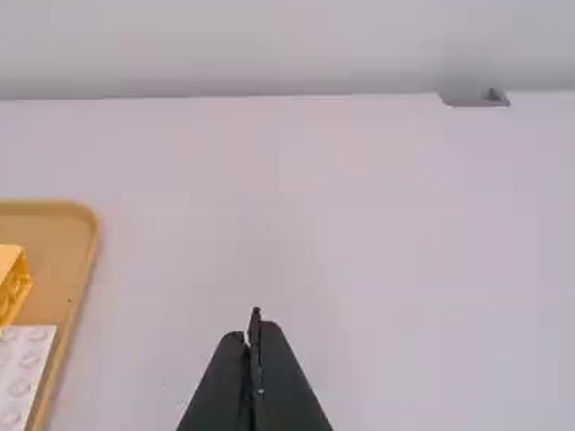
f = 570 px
Side offset from my fingertips to the tan tray seen at column 81, row 278 (metres)? No need to be exact.
=> left: 0.10 metres
Side offset from my fingertips to the long white brick seen at column 5, row 408 (metres)? No need to be exact.
=> left: 0.12 metres
If the end effector travels 0.3 metres straight along where it's pointed, does it stop short of the tan tray seen at column 81, row 278?
=> no
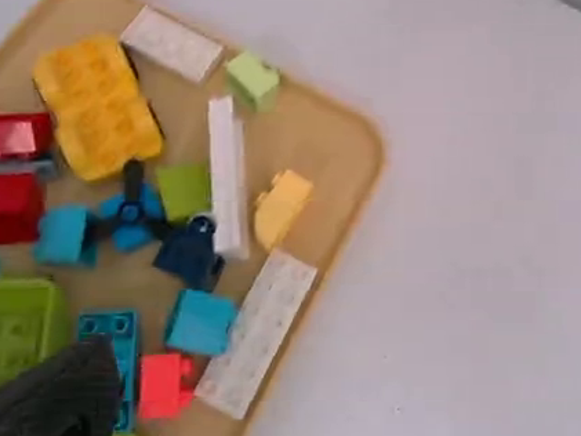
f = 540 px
Side offset from my fingertips to the small yellow block seen at column 280, row 207 (metres)? No need to be exact.
=> left: 0.05 metres
Side offset from my fingertips to the long white brick seen at column 260, row 334 (metres)? No need to be exact.
=> left: 0.06 metres
If the end effector travels 0.09 metres straight along where it's pointed, does it stop short of the small yellow block seen at column 280, row 207?
=> yes
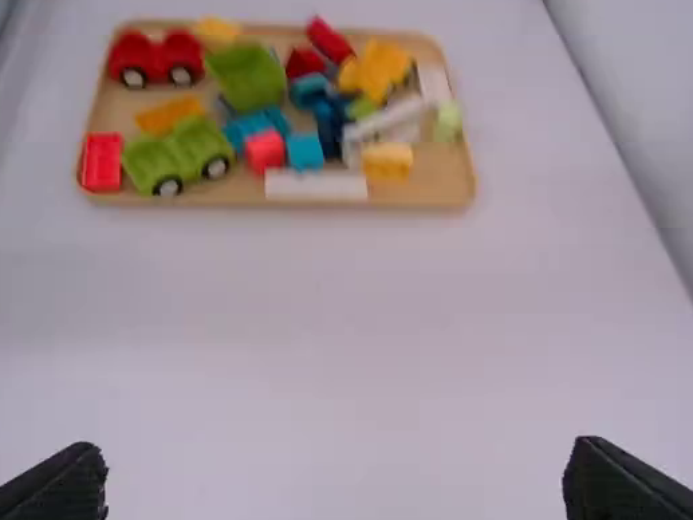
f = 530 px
Side offset from my fingertips to the small yellow block seen at column 388, row 158 (metres)? No need to be exact.
=> right: 0.05 metres
If the end effector travels 0.17 metres straight along where it's pointed, does it stop short of the small yellow block seen at column 388, row 158?
=> yes
